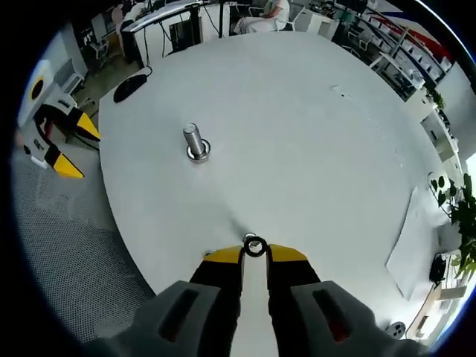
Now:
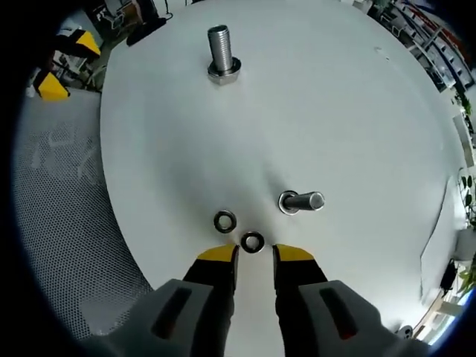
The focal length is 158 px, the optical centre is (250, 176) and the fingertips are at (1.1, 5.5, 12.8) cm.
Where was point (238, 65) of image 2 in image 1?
[208, 146]
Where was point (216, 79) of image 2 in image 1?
[194, 160]
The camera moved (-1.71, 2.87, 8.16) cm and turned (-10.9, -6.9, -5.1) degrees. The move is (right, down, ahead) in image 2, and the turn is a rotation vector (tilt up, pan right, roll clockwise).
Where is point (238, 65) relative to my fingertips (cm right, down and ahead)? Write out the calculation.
Match in image 1: (208, 146)
Lens distortion: too large to triangulate
Depth ≈ 13.6 cm
Right of the camera ≈ -1.3 cm
Down from the camera ≈ -11.9 cm
From the fingertips = (right, down, depth) − fingertips = (-1.3, -11.9, 13.6) − (1.1, 5.5, 12.8) = (-2.4, -17.4, 0.8) cm
If I closed now, would that point be between the fingertips? no
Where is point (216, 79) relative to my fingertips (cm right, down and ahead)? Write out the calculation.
Match in image 1: (194, 160)
Lens distortion: too large to triangulate
Depth ≈ 14.3 cm
Right of the camera ≈ -3.6 cm
Down from the camera ≈ -10.4 cm
From the fingertips = (right, down, depth) − fingertips = (-3.6, -10.4, 14.3) − (1.1, 5.5, 12.8) = (-4.7, -15.9, 1.5) cm
If I closed now, would that point be between the fingertips? no
